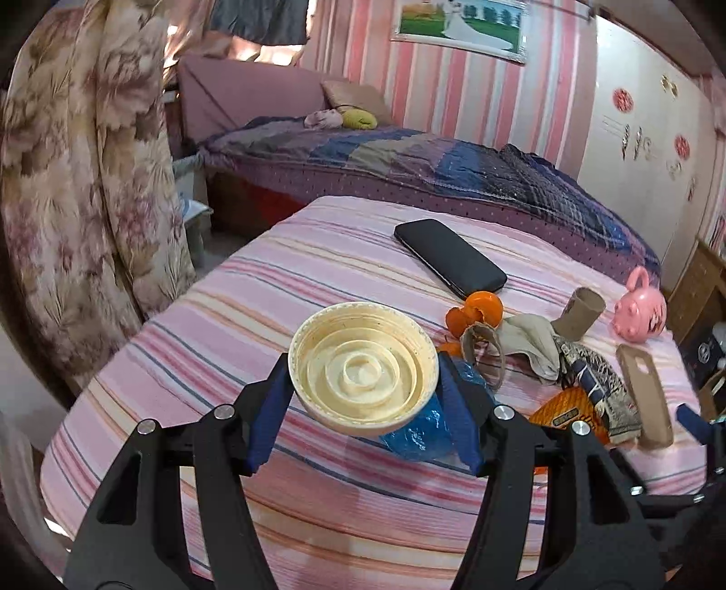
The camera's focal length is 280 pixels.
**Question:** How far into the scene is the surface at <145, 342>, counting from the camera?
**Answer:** 19.0 cm

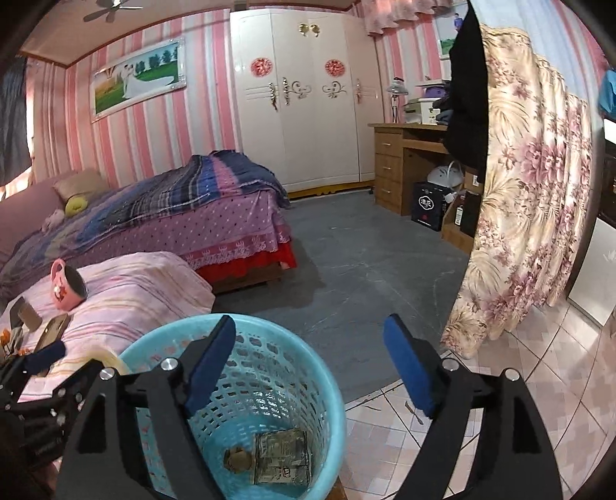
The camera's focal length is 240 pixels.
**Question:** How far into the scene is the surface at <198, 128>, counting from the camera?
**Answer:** 224.9 cm

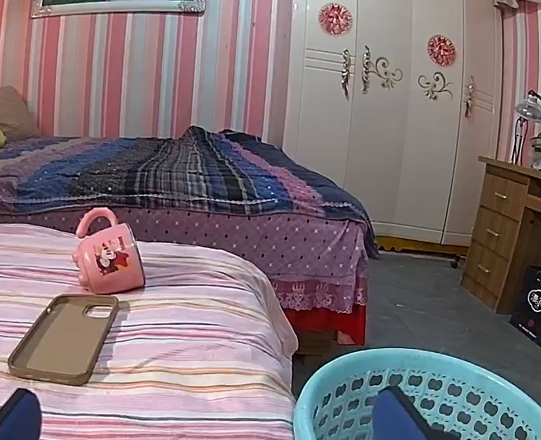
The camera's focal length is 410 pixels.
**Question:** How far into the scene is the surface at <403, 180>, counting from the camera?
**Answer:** 254.3 cm

